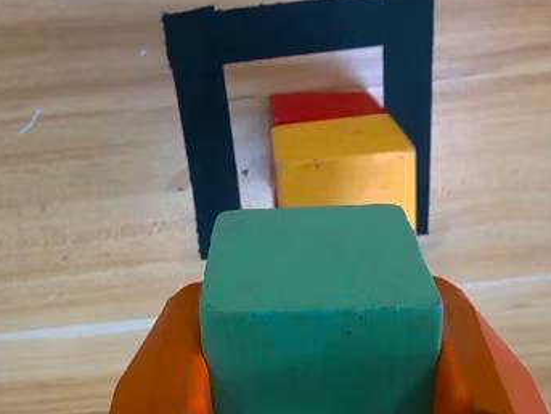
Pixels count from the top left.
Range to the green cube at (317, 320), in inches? 4.1in
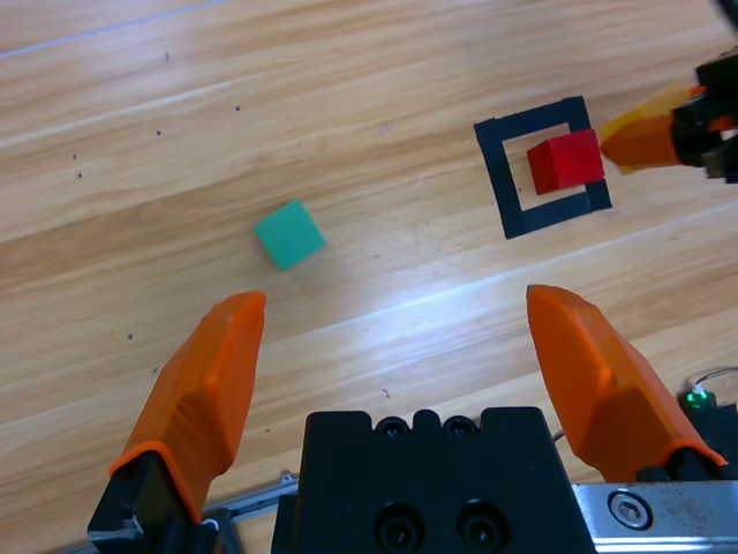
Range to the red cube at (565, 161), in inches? 13.8in
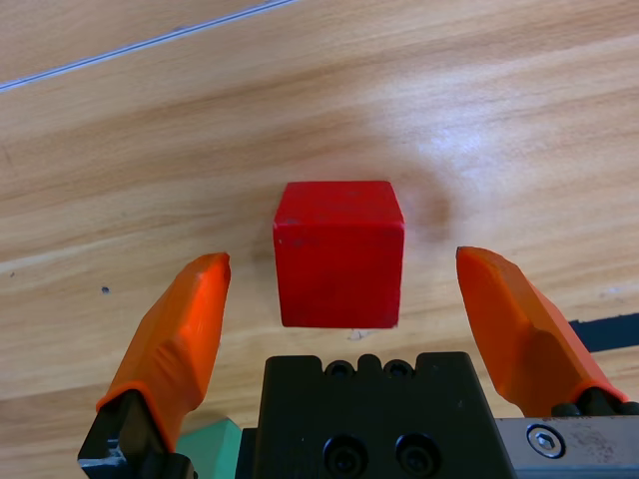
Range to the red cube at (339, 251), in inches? 4.8in
